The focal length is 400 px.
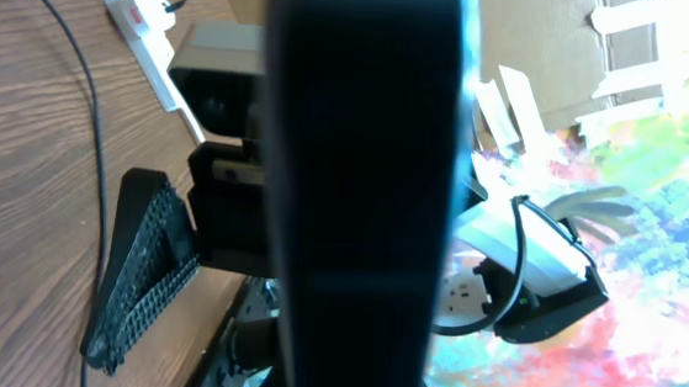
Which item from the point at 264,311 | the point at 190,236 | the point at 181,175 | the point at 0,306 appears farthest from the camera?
the point at 264,311

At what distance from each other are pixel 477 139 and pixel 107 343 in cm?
93.0

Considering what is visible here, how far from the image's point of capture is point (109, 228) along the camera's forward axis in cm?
43.7

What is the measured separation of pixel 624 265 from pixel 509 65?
680 mm

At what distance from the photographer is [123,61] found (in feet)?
1.710

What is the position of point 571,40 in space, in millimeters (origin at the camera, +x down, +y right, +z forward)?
(-328, 485, 830)

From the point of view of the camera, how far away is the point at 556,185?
3.295 feet

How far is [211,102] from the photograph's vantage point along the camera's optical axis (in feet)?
0.478

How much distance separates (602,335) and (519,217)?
3.964ft

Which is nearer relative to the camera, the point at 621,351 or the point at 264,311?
the point at 264,311

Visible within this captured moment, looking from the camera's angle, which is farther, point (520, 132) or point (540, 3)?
point (520, 132)

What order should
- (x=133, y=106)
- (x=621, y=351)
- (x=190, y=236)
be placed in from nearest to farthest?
(x=190, y=236) → (x=133, y=106) → (x=621, y=351)

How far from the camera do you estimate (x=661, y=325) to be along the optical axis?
1.180m

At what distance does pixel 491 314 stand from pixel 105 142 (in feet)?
1.536

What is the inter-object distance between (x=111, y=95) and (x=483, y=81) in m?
0.739

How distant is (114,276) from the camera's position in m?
0.155

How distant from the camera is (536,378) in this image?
1350mm

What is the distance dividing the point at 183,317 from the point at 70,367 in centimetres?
15.0

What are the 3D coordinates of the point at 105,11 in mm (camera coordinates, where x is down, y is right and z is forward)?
(-233, -305, 510)

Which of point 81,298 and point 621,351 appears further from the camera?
point 621,351

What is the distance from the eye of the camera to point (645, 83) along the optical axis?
852mm

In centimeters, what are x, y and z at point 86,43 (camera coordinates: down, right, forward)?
(-17.6, -30.1, 46.9)

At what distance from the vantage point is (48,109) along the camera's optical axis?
1.321ft
